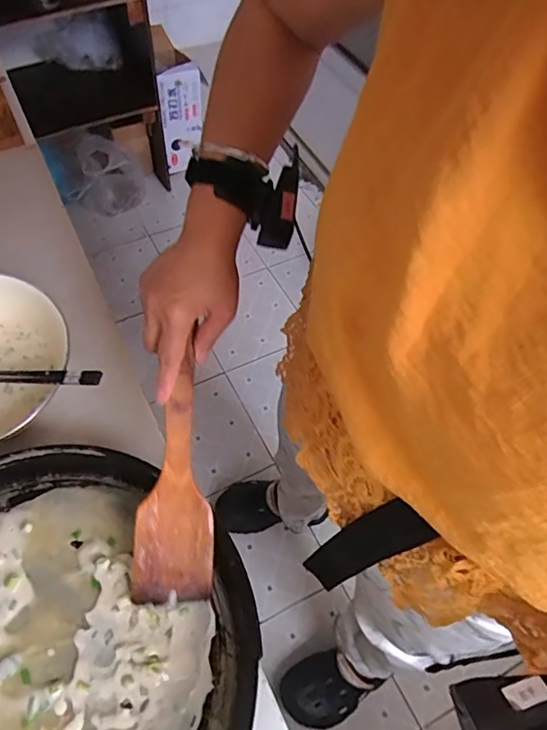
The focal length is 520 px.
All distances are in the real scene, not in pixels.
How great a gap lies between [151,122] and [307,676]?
1.509 m

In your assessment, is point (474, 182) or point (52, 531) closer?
point (474, 182)

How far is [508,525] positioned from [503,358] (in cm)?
7.8

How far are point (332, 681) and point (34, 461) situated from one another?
83.6 cm

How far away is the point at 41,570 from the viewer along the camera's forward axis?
45.5cm

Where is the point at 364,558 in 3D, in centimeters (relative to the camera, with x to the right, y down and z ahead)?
(6.5, 14.1, 40.1)

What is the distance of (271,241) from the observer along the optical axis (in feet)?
1.503

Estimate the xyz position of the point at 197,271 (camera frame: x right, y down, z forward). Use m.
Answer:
(-0.064, -0.078, 0.418)

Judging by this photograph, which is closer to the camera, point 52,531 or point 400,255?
point 400,255

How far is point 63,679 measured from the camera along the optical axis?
1.361 ft

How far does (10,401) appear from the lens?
1.800 feet

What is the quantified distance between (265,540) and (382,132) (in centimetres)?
110.1

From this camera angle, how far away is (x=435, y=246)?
22.4cm

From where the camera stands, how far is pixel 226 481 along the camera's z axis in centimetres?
128.5

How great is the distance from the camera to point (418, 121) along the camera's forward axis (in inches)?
8.78

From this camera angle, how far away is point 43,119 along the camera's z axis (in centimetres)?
129.6

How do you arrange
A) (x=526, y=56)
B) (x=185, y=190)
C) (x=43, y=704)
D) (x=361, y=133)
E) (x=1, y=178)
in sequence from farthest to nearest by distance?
(x=185, y=190) > (x=1, y=178) > (x=43, y=704) > (x=361, y=133) > (x=526, y=56)

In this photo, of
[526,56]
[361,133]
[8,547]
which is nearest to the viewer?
[526,56]

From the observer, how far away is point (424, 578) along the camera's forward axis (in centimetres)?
36.7

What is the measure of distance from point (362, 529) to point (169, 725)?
0.214 metres

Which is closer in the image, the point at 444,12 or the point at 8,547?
the point at 444,12

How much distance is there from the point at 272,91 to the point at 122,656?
0.469 meters

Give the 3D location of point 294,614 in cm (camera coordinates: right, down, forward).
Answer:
(3.9, 53.0, 115.5)
